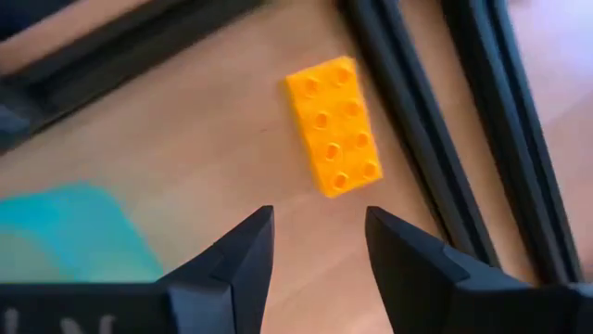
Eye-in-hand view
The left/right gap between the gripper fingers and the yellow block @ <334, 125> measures 0.008 meters to the right.
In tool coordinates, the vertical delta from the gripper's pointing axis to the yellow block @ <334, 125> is 0.024 meters up.
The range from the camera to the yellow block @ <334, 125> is 0.144 meters.
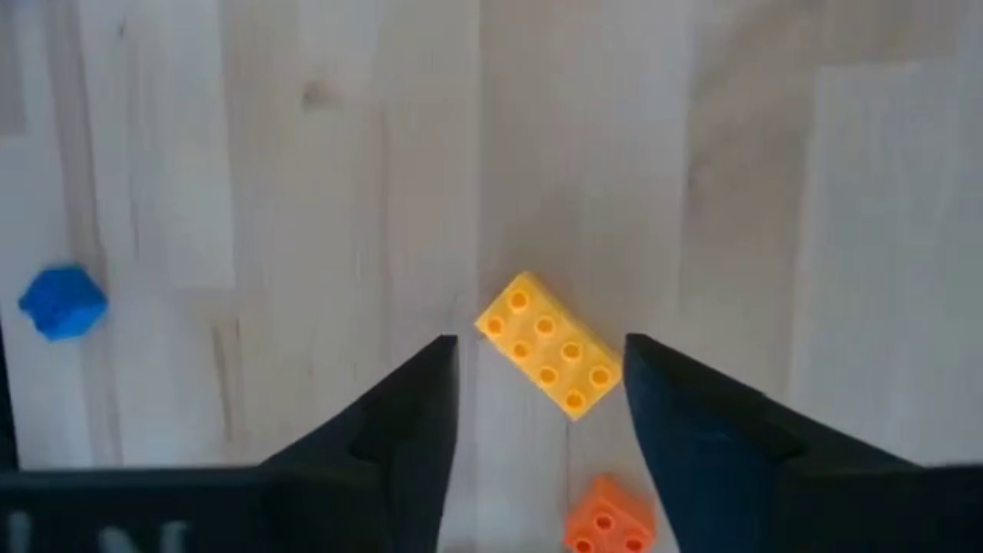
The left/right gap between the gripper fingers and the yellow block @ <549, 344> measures 0.016 meters to the right.
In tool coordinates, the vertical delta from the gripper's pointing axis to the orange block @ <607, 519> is 0.136 meters down.
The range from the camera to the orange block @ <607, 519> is 0.236 meters.
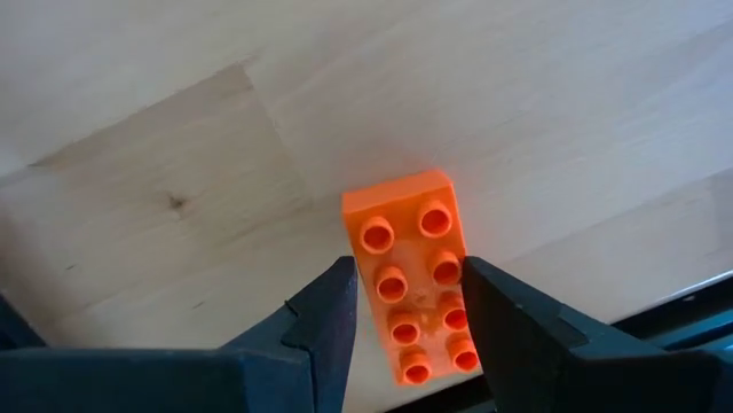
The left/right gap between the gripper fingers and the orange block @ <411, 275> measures 0.002 meters to the right.
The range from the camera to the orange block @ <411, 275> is 0.108 meters.
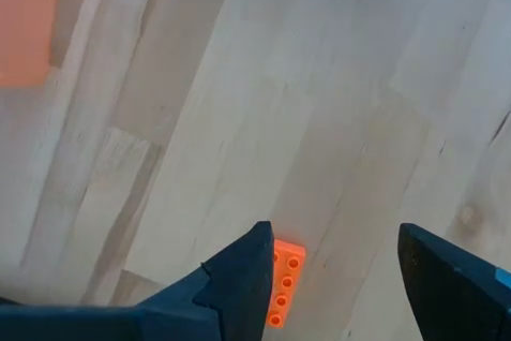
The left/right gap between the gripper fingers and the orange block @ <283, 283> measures 0.026 meters to the left.
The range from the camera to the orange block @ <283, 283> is 0.272 meters.
